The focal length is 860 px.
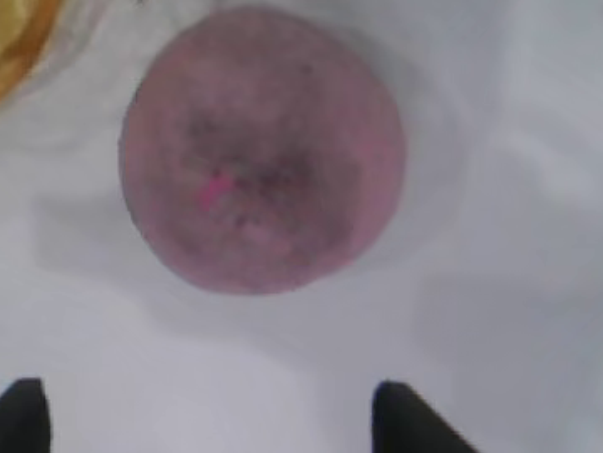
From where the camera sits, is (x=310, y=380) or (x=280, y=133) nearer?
(x=280, y=133)

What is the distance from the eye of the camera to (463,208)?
21.7 centimetres

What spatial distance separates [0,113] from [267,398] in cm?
10.5

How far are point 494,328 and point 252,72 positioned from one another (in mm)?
95

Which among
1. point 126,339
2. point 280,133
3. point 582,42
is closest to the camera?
point 280,133

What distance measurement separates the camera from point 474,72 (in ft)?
0.690

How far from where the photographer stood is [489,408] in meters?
0.227

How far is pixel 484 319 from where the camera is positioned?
223 mm

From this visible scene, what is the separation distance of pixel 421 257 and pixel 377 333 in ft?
0.075

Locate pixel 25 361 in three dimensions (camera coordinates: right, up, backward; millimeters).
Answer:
(-78, -38, -237)

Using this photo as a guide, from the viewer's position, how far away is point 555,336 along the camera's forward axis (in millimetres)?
222

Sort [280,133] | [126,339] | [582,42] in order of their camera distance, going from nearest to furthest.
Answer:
[280,133], [582,42], [126,339]

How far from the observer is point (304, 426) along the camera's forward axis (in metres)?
0.233

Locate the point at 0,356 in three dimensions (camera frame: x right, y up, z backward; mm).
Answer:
(-85, -37, -238)

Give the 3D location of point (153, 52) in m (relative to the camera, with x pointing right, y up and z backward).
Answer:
(-0.038, 0.044, -0.216)

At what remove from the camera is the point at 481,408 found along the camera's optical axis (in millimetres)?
228

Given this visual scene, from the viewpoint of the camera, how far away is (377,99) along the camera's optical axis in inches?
7.78

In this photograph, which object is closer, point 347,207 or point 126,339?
point 347,207

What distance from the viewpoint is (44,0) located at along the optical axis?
0.593ft

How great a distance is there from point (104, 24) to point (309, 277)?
0.288 feet

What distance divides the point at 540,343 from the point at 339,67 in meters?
0.089

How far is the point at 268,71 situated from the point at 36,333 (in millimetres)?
110

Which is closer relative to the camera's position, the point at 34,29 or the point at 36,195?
the point at 34,29
